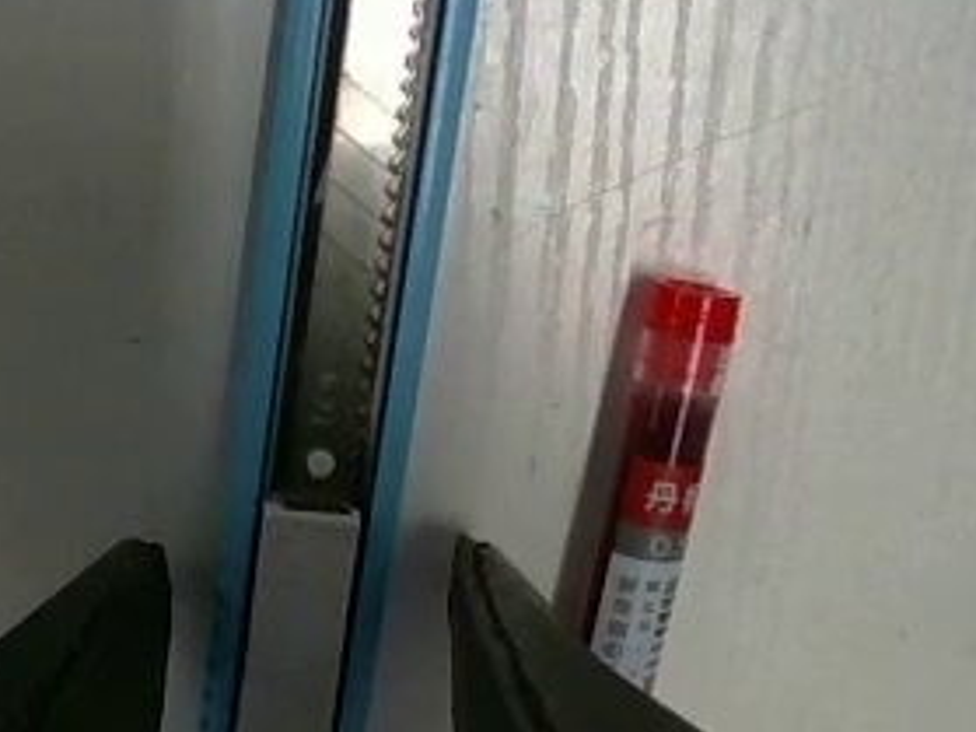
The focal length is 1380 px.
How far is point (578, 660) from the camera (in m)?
0.108
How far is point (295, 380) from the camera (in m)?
0.140
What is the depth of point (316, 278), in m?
0.138
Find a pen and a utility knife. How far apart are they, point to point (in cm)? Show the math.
Pen: at (652, 474), depth ≈ 14.2 cm
Utility knife: at (348, 369), depth ≈ 14.0 cm
Gap in the image plane ≈ 3.3 cm
Depth gap = 14.2 − 14.0 = 0.2 cm
Total distance = √(gap in the image plane² + depth gap²) = √(3.3² + 0.2²) = 3.3 cm
